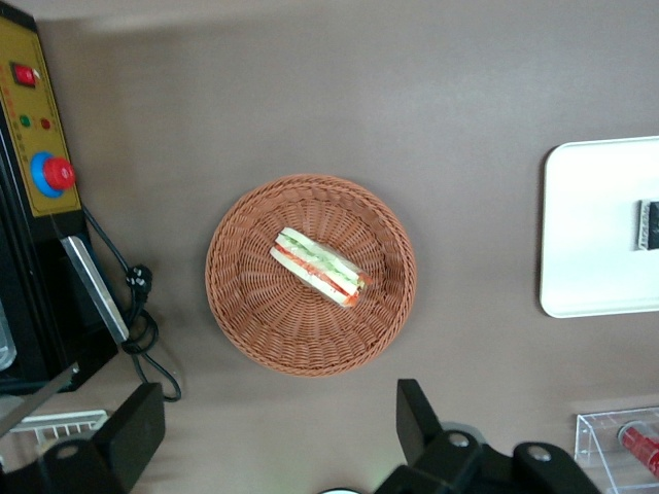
Along the camera's viewing axis, the spot at column 427, row 142 is 57.1 cm out.
Seen from the camera, the round reddish-brown wicker basket at column 239, row 310 lies at a depth of 59.1 cm.
The distance between the camera and the triangular white-bread sandwich at column 317, row 266 comes out to 51.7 cm.
The camera sees the spot at column 485, row 182 at a depth of 58.4 cm.
Between the spot at column 33, row 174 and the spot at column 456, row 247, the one closer to the camera is the spot at column 33, row 174.
From the lens, the spot at column 114, row 120 is about 56.2 cm away.
Seen from the camera, the spot at column 246, row 165 lies at a depth of 57.6 cm.
